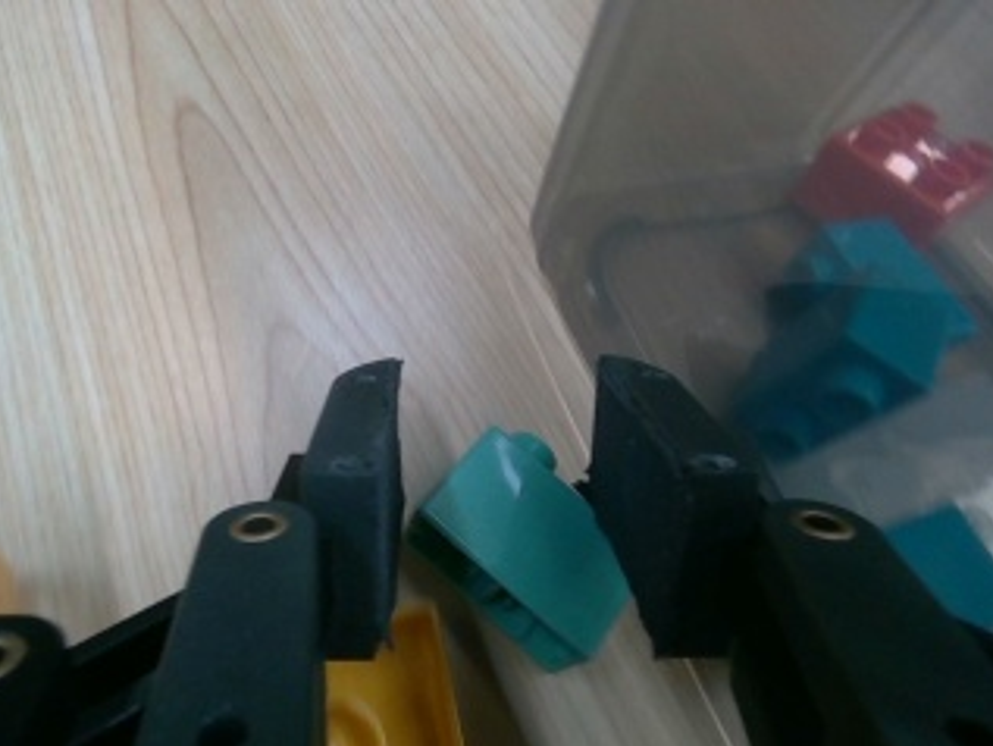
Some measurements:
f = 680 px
Is the small teal plastic brick at 505,534 more than 0.04 metres wide, edge to edge?

No.

Figure out the length of the small teal plastic brick at 505,534. Tell me briefly.

Approximately 0.028 metres.

Give me the depth of the small teal plastic brick at 505,534. Answer in a sentence.

It's about 0.088 metres away.

